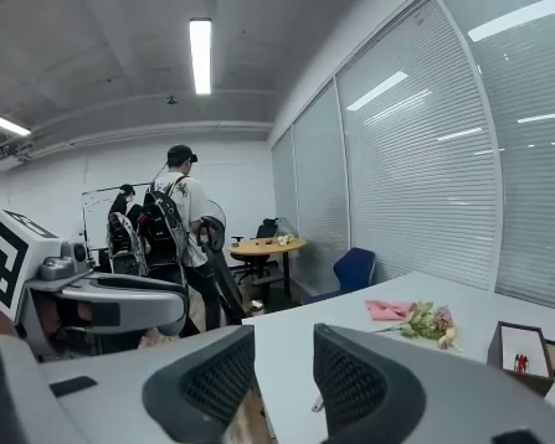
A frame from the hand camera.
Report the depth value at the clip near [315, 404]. approx. 0.28 metres
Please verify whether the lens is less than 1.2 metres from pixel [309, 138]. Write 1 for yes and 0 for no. 0
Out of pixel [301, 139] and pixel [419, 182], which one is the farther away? pixel [301, 139]
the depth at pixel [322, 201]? approx. 2.00 metres
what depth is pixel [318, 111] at approx. 1.88 metres
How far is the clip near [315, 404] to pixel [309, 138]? approx. 2.32 metres
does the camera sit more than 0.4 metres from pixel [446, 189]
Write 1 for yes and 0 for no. 1
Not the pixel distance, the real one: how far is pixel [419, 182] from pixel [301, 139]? approx. 1.74 metres
